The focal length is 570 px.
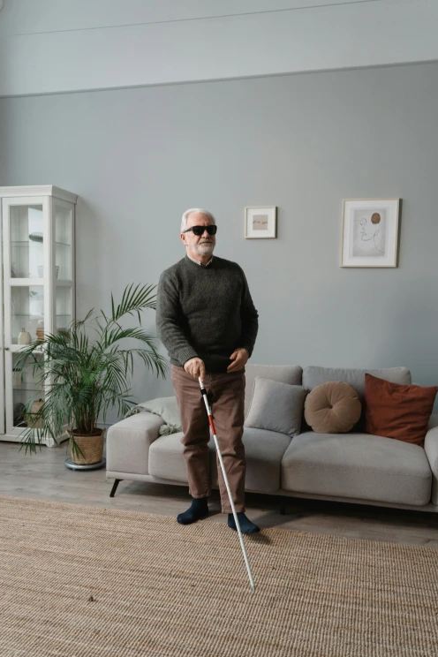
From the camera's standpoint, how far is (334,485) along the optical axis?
2874mm

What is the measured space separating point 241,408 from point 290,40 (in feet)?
8.99

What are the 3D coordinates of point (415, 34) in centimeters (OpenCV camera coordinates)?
(131, -195, 377)

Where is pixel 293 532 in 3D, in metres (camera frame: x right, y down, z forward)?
(0.36, 0.99, 2.75)

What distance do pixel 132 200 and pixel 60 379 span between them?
1499mm

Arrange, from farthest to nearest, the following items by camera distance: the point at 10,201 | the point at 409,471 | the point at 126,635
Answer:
1. the point at 10,201
2. the point at 409,471
3. the point at 126,635

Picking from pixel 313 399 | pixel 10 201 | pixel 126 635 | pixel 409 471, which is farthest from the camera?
pixel 10 201

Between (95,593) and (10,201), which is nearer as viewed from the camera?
(95,593)

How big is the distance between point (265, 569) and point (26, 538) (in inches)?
45.0

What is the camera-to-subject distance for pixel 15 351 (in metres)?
4.42

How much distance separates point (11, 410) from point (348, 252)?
284 cm

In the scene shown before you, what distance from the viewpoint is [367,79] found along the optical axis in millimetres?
3884

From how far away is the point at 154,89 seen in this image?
4.36m

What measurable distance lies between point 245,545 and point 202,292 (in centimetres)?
120

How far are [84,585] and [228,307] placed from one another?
4.51 ft

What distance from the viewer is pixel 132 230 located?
14.7 ft

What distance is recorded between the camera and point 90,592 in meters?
2.20

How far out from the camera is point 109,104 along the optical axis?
177 inches

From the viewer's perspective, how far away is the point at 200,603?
6.97ft

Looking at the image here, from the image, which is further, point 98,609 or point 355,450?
point 355,450

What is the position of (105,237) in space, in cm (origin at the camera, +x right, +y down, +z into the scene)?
(-91, -73, 456)

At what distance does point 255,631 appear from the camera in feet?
6.41

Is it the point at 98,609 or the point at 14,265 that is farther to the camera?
the point at 14,265
